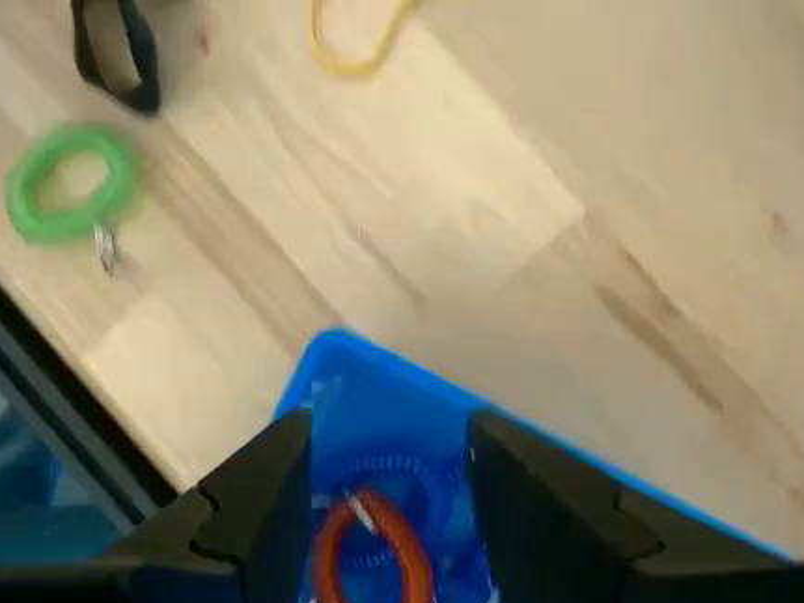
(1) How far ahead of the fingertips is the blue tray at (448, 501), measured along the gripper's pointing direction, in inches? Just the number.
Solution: 3.7
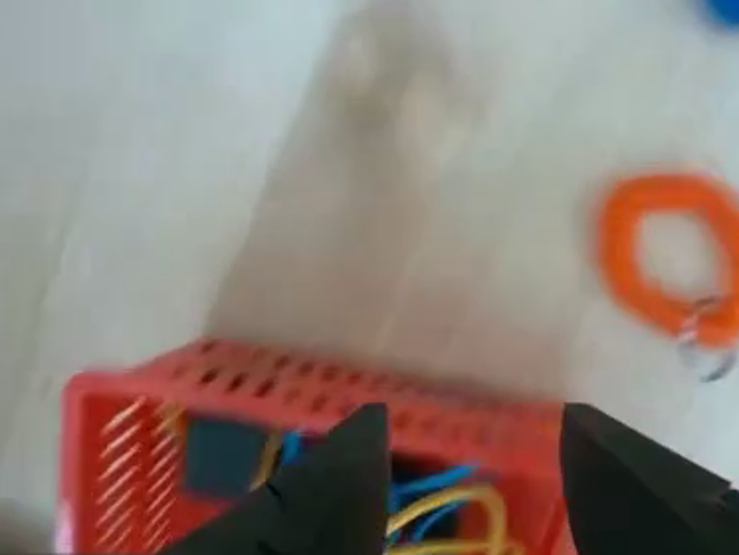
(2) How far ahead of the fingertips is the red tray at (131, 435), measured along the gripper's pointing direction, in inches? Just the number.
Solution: 2.1
